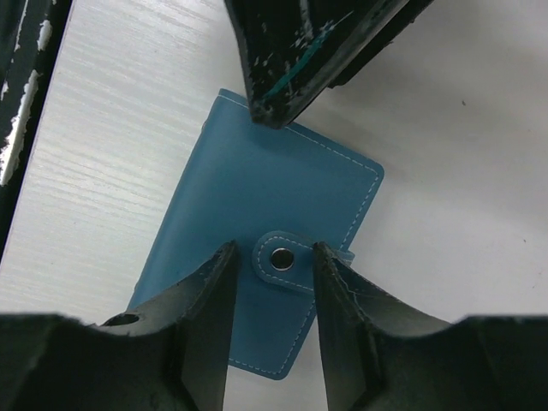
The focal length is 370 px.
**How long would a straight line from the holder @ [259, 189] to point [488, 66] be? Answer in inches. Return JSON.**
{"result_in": 5}

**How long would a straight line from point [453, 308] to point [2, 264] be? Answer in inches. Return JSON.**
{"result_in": 8}

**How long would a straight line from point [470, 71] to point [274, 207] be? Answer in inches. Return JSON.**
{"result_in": 4}

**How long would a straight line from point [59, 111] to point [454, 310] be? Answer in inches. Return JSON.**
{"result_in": 8}

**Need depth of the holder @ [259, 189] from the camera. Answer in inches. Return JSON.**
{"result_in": 6}

